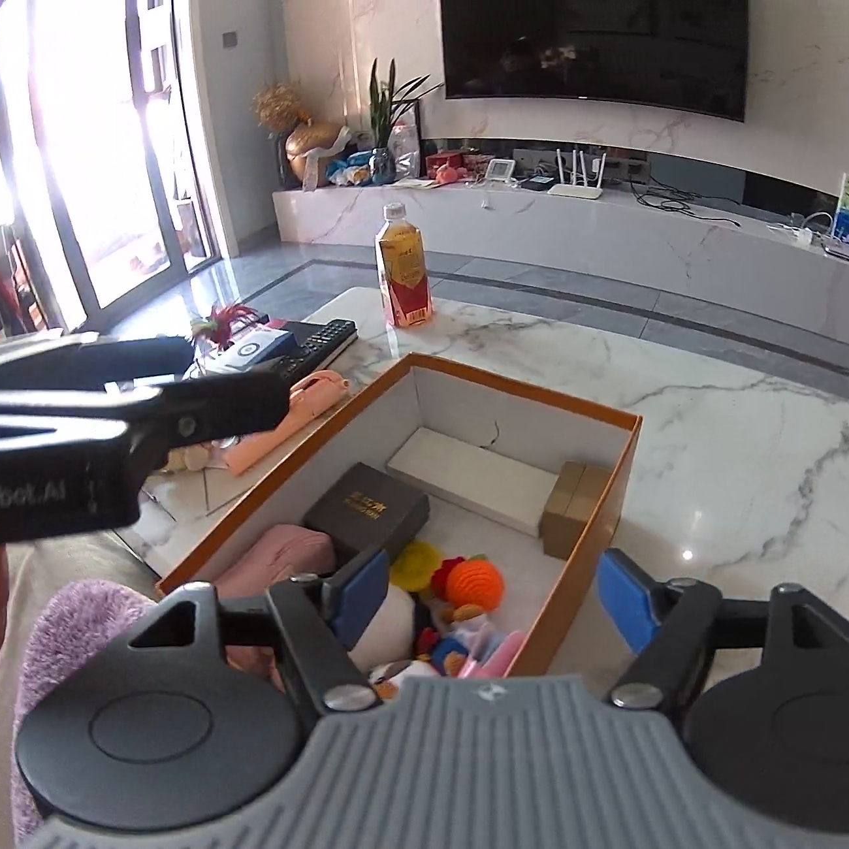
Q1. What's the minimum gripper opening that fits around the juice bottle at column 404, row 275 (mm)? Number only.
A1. 68

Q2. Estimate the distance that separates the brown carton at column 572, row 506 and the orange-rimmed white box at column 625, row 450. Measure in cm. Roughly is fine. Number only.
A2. 6

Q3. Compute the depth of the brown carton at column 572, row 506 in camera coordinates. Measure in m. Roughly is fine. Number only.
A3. 0.37

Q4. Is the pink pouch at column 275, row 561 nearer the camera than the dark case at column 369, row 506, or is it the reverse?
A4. pink pouch

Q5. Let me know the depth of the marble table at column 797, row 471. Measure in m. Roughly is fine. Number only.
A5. 0.47

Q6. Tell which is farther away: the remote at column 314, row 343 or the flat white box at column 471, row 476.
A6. remote

